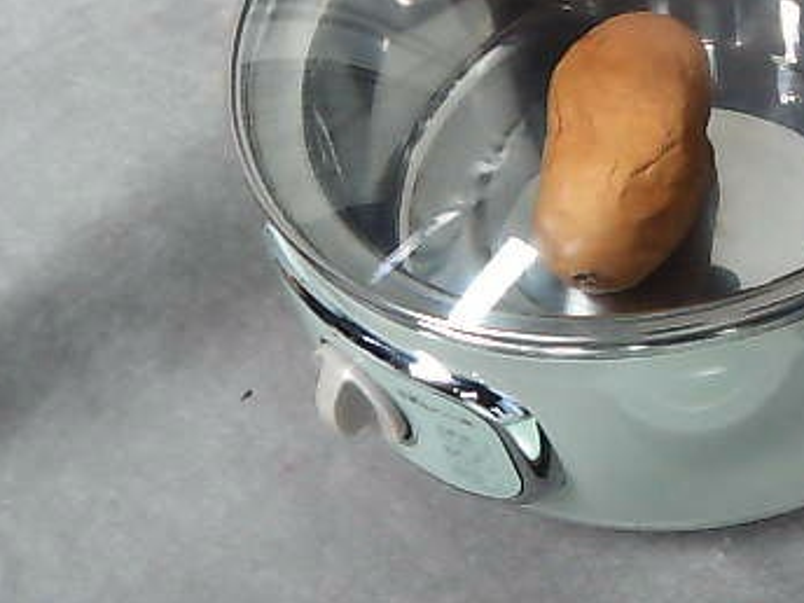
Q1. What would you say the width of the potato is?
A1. 53 millimeters.

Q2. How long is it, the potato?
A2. 89 millimeters.

